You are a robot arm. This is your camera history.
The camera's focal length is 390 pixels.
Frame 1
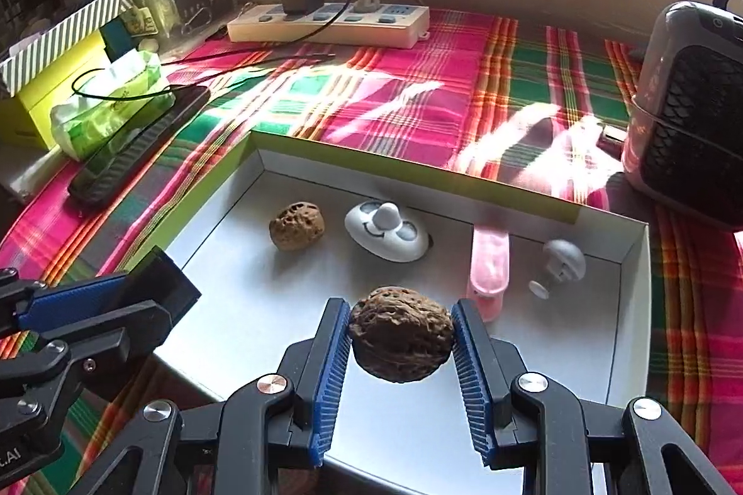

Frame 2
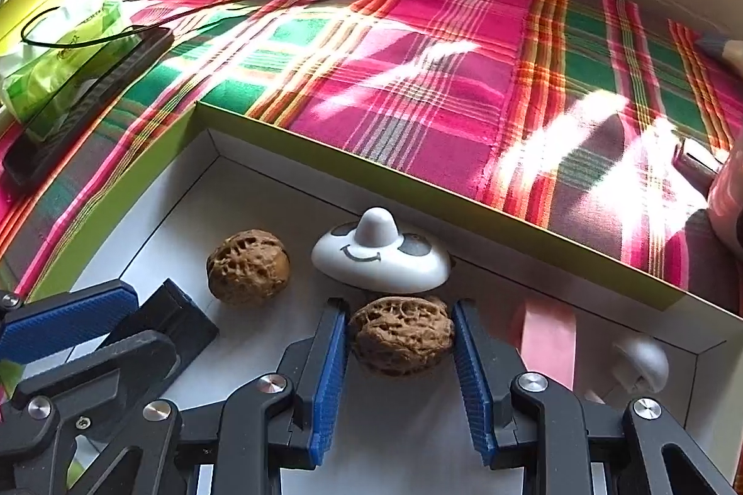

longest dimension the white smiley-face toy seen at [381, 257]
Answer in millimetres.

approx. 38 mm

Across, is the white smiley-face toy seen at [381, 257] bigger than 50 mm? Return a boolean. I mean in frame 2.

false

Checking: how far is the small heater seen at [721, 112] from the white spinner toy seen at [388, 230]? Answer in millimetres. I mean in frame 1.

approx. 196 mm

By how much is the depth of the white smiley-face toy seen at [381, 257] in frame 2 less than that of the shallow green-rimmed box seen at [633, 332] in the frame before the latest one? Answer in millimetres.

30 mm

